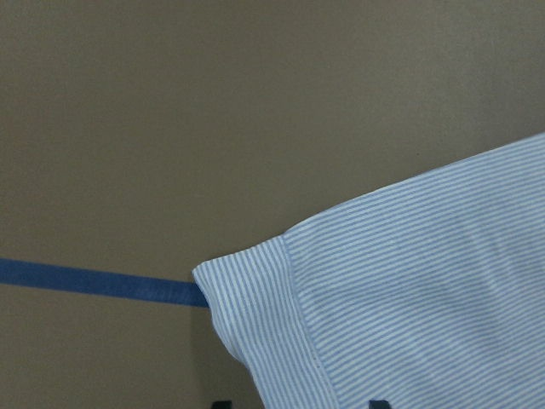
Depth of the spot at pixel (221, 155) from the viewer? Measure in meters.
Answer: 0.183 metres
Camera-to-spot at pixel (341, 112) range? Measure in meters.
Answer: 0.195 metres
In this photo, does the spot at pixel (415, 291) lie less than 0.08 metres from the point the shot was taken from? Return a boolean.
Answer: False
